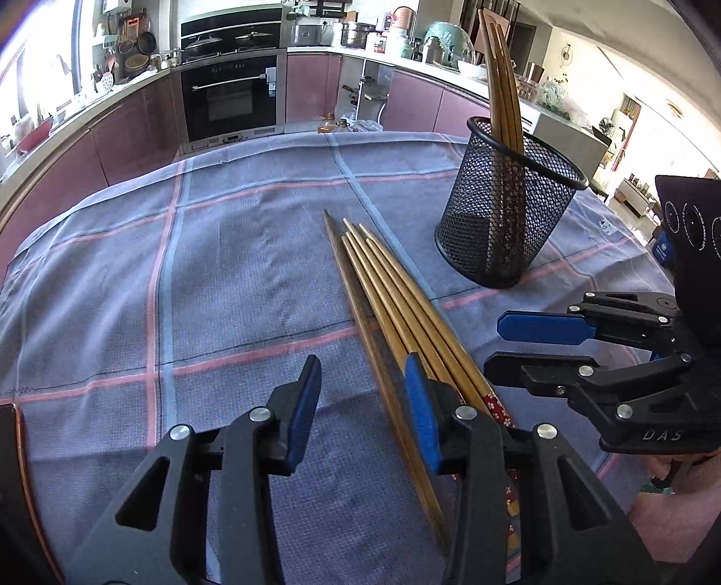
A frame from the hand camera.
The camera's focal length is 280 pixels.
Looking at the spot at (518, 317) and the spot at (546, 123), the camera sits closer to the spot at (518, 317).
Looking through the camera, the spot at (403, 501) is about 95 mm away.
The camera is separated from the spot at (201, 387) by 114 mm.
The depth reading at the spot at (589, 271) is 212 mm.
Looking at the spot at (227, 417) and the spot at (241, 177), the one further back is the spot at (241, 177).
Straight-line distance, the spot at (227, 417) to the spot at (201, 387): 21 mm.
